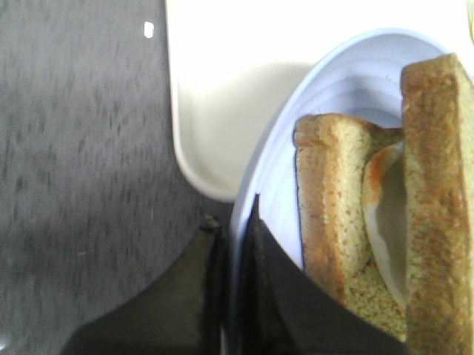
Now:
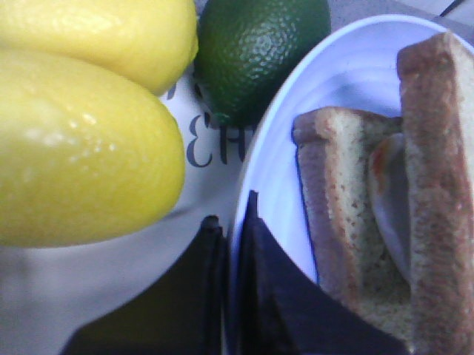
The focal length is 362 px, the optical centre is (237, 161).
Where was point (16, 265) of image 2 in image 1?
out of view
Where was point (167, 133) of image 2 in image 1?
out of view
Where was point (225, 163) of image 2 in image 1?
out of view
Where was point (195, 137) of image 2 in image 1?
out of view
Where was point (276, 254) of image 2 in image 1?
on the gripper
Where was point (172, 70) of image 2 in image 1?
out of view
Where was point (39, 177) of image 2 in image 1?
out of view
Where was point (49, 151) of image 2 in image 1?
out of view
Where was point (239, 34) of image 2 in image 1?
out of view
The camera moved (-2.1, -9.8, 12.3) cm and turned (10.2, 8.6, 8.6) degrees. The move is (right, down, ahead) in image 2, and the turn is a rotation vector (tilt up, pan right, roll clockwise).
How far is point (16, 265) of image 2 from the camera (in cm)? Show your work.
Match in image 1: out of view, so can't triangulate
Estimated depth ≈ 12.2 cm
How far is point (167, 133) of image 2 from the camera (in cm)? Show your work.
Match in image 1: out of view, so can't triangulate
Estimated depth ≈ 11.3 cm
